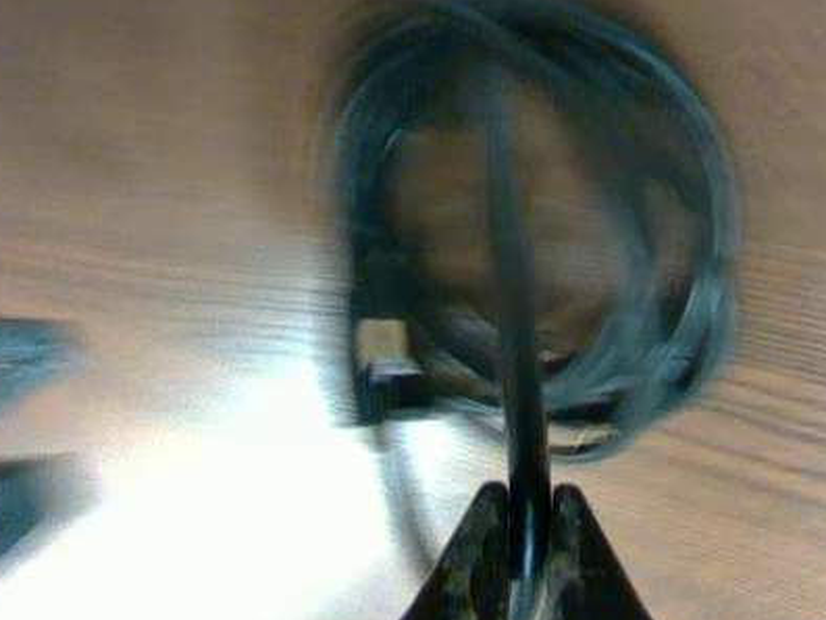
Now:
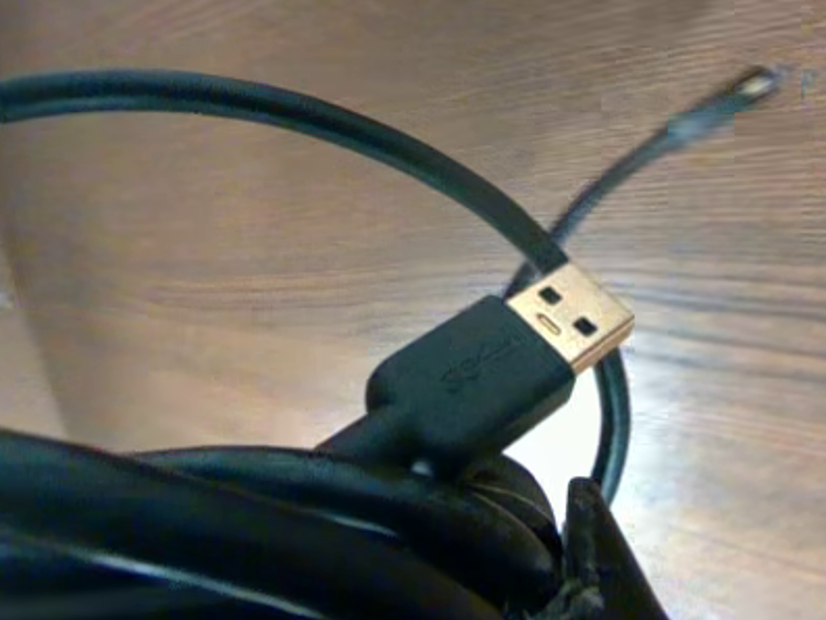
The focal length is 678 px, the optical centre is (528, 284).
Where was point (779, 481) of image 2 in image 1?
[671, 565]
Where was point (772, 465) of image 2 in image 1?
[668, 549]
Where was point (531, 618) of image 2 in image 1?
on the gripper
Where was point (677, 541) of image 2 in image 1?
hidden
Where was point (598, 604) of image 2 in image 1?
on the gripper
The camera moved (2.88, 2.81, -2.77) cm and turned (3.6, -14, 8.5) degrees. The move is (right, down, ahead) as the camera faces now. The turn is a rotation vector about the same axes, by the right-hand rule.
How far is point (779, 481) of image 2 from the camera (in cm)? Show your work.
Match in image 1: (671, 565)
Lens distortion: small
Corrected for the turn = (671, 565) rotated by (-3.6, 14, -8.5) degrees = (915, 606)
Shift in x = 915 - 779 = 136 px
Pixels from centre = 915 - 528 = 387 px
Depth = (focal length * move right - pixels from centre * move ahead) / shift = (678 * 2.88 - 387 * (-2.77)) / 136 = (1952.64 - (-1071.99)) / 136 = 3024.63 / 136 = 22.2 cm
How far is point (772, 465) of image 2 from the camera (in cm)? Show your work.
Match in image 1: (668, 549)
Lens distortion: small
Corrected for the turn = (668, 549) rotated by (-3.6, 14, -8.5) degrees = (908, 588)
Shift in x = 908 - 772 = 136 px
Pixels from centre = 908 - 528 = 380 px
Depth = (focal length * move right - pixels from centre * move ahead) / shift = (678 * 2.88 - 380 * (-2.77)) / 136 = (1952.64 - (-1052.6)) / 136 = 3005.24 / 136 = 22.1 cm
